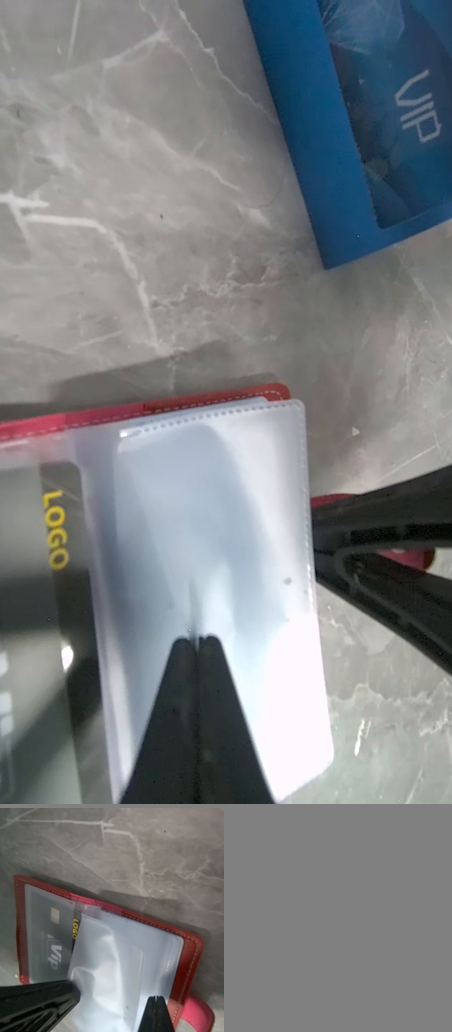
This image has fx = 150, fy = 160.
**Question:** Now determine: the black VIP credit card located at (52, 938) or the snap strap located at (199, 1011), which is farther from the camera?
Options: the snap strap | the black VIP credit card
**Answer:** the black VIP credit card

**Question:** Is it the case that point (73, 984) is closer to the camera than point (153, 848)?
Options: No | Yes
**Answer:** No

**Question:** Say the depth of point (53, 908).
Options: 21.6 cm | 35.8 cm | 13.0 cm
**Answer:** 13.0 cm

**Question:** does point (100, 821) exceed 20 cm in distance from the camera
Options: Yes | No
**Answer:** No

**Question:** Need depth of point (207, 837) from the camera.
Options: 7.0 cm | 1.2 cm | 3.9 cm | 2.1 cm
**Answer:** 7.0 cm

